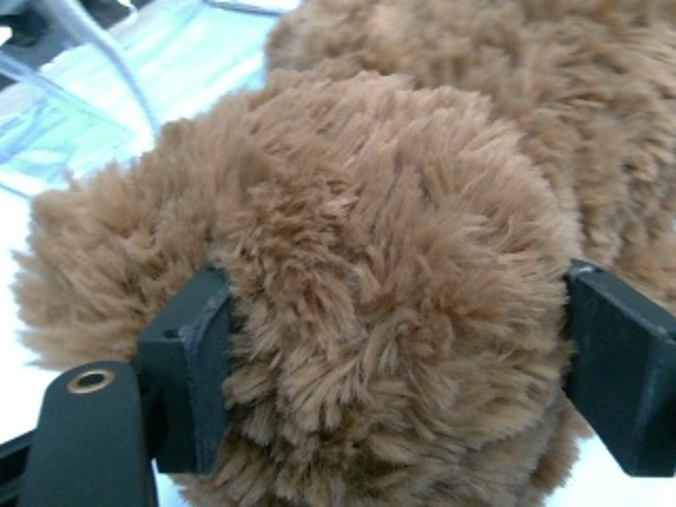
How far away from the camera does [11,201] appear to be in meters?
0.275

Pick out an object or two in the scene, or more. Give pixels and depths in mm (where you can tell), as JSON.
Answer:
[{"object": "teddy bear", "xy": [385, 263], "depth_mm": 84}, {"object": "clear plastic bag", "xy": [24, 127]}]

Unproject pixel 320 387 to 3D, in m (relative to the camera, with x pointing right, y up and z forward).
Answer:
(-0.003, -0.024, 0.081)

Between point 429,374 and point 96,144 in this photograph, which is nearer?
point 429,374

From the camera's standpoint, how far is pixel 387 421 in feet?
0.270

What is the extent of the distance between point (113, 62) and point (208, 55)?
0.257 feet

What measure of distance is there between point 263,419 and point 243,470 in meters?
0.011

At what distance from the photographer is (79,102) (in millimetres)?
335

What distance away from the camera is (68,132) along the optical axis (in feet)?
1.027

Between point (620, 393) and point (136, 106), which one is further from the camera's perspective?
point (136, 106)

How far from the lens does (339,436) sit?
0.082 metres

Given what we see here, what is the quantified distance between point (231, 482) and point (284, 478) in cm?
1.0

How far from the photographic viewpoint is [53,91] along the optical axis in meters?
0.347

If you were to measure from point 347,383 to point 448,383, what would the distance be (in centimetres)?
1.9

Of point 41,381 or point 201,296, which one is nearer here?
point 201,296

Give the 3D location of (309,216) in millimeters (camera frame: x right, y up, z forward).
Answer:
(-5, 7, 86)

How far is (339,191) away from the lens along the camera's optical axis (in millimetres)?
88

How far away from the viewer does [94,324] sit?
0.095 metres
